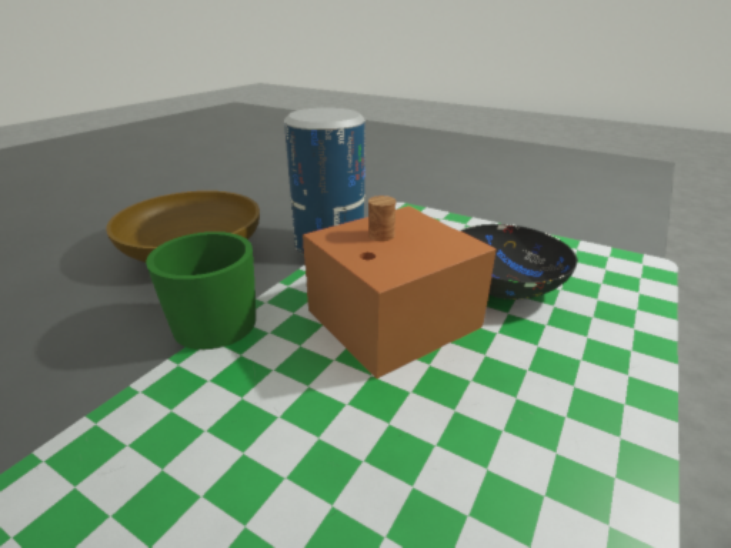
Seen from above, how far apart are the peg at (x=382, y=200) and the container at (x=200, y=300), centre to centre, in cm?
12.0 cm
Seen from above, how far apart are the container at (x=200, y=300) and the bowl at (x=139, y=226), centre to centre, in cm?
13.3 cm
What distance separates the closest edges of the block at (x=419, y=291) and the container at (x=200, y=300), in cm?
3.5 cm
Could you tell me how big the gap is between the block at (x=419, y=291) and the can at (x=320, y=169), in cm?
4.9 cm
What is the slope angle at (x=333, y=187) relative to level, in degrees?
90 degrees
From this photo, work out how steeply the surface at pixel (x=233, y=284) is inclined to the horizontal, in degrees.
87 degrees
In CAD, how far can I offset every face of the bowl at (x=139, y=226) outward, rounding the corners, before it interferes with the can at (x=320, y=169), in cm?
3.1 cm
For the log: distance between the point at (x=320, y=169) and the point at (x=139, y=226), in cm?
20.1 cm
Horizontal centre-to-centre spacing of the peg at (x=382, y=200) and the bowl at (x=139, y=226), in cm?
20.4 cm
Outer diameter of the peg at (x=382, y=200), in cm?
1.8 cm
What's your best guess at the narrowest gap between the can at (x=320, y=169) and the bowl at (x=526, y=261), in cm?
8.1 cm
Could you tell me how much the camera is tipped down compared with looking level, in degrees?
31 degrees
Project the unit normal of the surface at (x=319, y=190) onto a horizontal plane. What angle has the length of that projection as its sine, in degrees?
90 degrees
